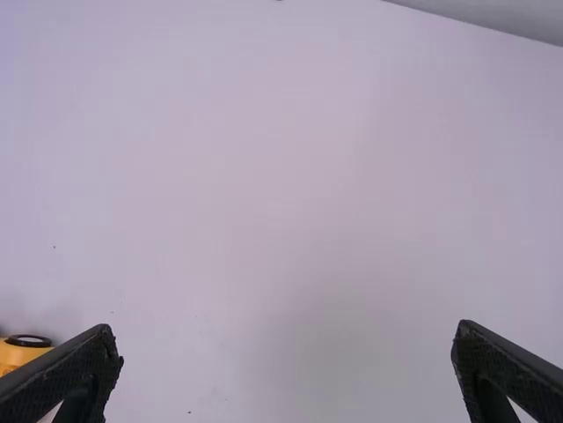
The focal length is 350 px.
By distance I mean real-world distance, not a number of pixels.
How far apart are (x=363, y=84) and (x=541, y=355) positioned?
0.25 m

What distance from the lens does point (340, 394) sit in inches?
9.40

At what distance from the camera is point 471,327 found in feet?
0.28

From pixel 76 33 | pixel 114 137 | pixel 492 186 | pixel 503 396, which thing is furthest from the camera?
pixel 76 33

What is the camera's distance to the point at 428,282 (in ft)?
0.84

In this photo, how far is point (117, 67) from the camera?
321 millimetres

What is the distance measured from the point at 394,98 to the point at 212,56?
0.557ft

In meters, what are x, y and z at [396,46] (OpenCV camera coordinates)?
(0.104, -0.155, 0.314)

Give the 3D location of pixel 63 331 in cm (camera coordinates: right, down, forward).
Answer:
(-16.6, 8.8, 25.9)

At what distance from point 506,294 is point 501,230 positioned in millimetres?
49

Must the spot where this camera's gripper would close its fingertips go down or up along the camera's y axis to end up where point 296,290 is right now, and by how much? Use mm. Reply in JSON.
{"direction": "down", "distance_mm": 21}

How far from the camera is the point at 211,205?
28.0 centimetres

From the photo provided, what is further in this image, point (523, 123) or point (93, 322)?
point (523, 123)

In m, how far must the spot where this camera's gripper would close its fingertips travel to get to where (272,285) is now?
0.17

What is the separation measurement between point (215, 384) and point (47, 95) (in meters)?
0.29

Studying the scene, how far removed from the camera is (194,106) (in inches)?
12.03

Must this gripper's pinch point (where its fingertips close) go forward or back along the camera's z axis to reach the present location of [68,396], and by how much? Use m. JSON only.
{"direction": "back", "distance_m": 0.018}

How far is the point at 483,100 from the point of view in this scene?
11.62 inches

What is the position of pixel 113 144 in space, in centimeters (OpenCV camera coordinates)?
(-14.7, -6.1, 29.9)

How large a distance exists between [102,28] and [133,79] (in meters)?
0.07

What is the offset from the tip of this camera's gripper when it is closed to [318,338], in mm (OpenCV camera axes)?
(25, 54, 155)

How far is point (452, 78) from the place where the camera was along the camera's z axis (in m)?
0.30

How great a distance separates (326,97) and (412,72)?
80 mm

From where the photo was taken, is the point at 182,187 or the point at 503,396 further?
the point at 182,187

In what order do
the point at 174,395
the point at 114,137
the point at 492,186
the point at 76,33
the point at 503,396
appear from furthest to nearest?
the point at 76,33, the point at 114,137, the point at 492,186, the point at 174,395, the point at 503,396

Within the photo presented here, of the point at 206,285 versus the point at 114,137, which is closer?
the point at 206,285

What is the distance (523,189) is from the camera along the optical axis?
0.894 ft
